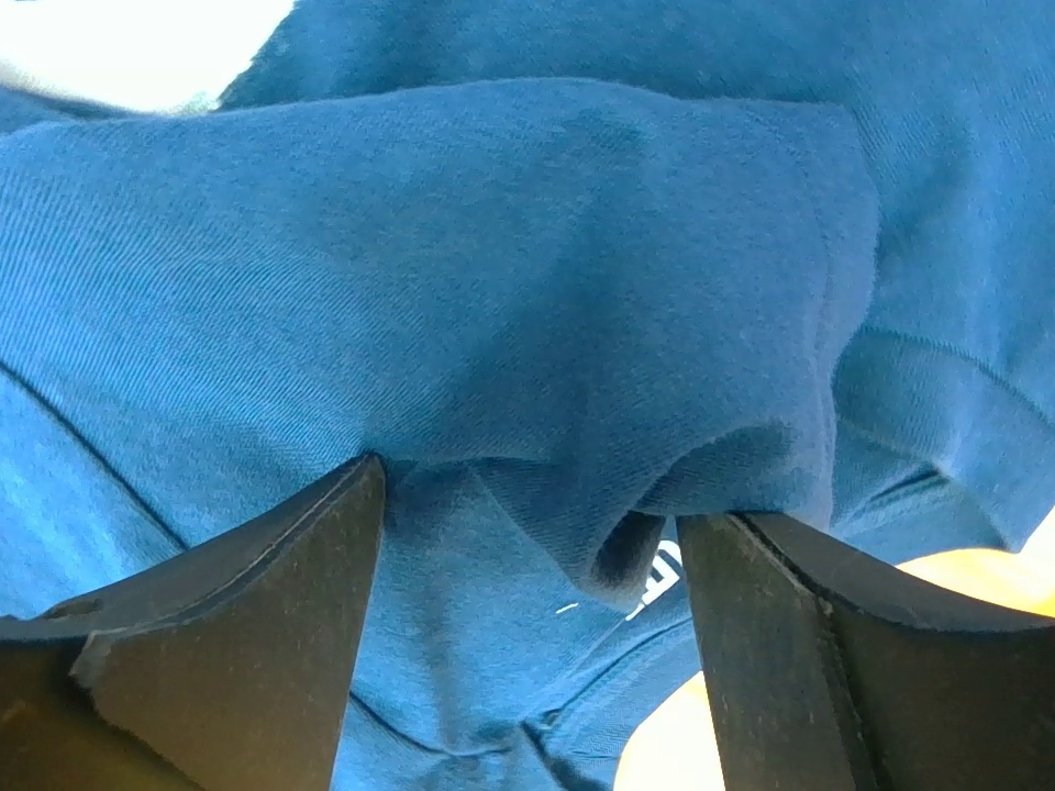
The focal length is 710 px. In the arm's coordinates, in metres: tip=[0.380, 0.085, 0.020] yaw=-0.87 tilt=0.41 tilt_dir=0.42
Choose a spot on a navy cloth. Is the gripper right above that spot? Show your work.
Navy cloth: at (652, 259)
Going straight down, the gripper lands at: (525, 474)
Gap right in the picture ≈ 0.022 m
Gap up in the picture ≈ 0.048 m
Picture right, in the arm's axes = (cos(yaw), sin(yaw)) = (cos(-0.87), sin(-0.87)) = (0.645, -0.764)
Picture up, in the arm's axes = (-sin(yaw), cos(yaw)) = (0.764, 0.645)
Move = gap right × picture right + gap up × picture up = 0.022 × (0.645, -0.764) + 0.048 × (0.764, 0.645) = (0.051, 0.014) m
New position = tip + move = (0.380, 0.085) + (0.051, 0.014) = (0.431, 0.099) m
Length of the move = √(0.051² + 0.014²) = 0.053 m
Lined up (within 0.02 m)? 0.053 ≥ 0.02, so no
